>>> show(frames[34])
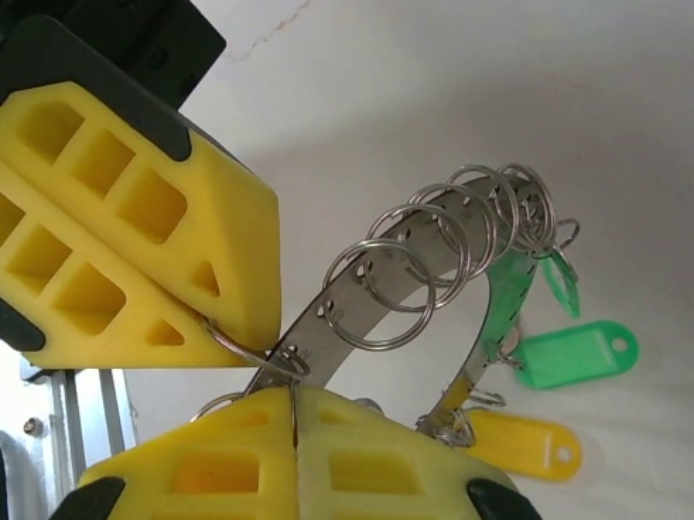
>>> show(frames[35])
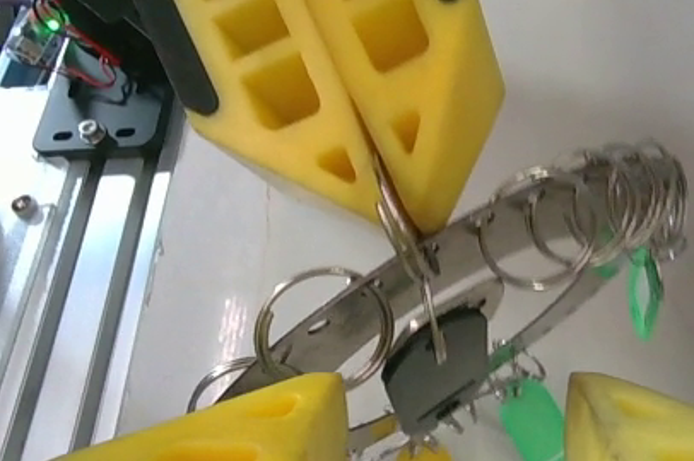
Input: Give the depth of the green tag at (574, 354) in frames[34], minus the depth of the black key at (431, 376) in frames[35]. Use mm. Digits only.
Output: 107
